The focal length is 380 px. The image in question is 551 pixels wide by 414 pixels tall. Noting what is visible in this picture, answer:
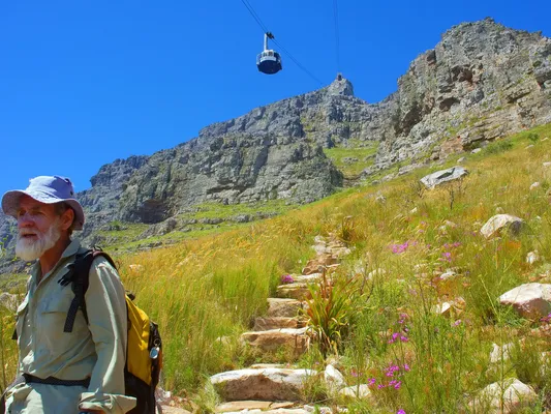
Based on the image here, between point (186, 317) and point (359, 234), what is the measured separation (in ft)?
15.4

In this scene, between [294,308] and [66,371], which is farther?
[294,308]

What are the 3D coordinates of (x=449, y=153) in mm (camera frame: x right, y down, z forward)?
(16093, -4922, 34933)

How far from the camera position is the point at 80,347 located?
202cm

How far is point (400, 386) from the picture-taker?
232cm

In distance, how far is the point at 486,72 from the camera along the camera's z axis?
1930 inches

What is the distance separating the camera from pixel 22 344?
2264 millimetres

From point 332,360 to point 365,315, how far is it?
603mm

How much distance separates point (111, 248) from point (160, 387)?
13.4m

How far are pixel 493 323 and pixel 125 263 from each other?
5733 millimetres

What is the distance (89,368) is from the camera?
198 cm

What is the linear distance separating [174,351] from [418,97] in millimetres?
68157

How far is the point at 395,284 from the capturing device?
13.4 ft

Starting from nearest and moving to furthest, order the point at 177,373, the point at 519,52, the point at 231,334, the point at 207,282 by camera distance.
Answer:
the point at 177,373
the point at 231,334
the point at 207,282
the point at 519,52

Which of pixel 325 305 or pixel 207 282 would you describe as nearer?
pixel 325 305

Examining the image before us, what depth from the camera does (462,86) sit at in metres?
54.1

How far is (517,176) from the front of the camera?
9007mm

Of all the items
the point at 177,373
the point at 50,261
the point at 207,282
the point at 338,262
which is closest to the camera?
the point at 50,261

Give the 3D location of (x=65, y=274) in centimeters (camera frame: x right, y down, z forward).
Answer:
(-112, 36, 207)

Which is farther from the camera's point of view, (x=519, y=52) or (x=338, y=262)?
(x=519, y=52)

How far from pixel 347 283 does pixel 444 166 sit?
19010 millimetres

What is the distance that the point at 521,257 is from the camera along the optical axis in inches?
167

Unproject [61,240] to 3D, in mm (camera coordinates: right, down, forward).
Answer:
(-1313, 207, 2381)
